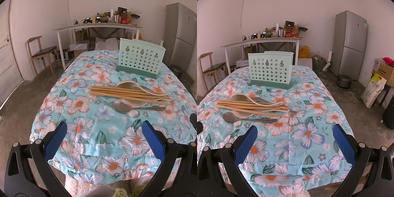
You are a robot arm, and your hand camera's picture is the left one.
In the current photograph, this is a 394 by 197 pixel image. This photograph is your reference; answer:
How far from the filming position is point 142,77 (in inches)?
13.03

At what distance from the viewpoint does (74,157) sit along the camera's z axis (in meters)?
0.16

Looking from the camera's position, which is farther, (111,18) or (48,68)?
(48,68)

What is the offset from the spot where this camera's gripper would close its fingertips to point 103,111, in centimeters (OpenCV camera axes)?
(0.4, 0.0, 9.7)

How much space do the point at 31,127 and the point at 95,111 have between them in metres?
0.85

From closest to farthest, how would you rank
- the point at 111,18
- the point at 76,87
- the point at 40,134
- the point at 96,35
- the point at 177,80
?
1. the point at 40,134
2. the point at 76,87
3. the point at 177,80
4. the point at 111,18
5. the point at 96,35

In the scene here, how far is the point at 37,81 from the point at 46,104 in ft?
4.37

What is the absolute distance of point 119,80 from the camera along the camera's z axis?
308 millimetres

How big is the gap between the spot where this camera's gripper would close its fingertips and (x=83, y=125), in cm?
9.0

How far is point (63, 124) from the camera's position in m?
0.10

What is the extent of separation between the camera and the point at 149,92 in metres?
0.24

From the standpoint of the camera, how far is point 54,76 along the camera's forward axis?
1337 mm

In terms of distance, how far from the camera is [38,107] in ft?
2.92

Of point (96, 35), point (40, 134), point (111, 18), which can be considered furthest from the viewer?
point (96, 35)

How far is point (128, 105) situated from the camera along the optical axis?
0.780 feet

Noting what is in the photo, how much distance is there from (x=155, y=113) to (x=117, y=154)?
14.9cm

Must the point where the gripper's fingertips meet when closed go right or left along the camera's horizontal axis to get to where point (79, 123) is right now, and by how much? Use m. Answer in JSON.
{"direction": "left", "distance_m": 0.053}

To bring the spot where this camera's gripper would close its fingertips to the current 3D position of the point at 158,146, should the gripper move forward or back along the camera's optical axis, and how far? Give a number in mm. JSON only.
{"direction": "back", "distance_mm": 69}

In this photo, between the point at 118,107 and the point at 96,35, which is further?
the point at 96,35

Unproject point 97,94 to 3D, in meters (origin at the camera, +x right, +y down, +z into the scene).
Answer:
(-0.004, -0.012, 0.268)

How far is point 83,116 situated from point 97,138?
0.217 ft

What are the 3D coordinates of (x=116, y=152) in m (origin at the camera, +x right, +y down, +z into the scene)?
(0.033, 0.107, 0.160)

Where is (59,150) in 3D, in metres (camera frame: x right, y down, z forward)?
(-0.087, 0.115, 0.171)

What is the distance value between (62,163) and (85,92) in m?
0.21

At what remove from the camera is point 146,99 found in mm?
244

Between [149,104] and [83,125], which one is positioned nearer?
[83,125]

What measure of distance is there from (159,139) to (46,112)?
0.855ft
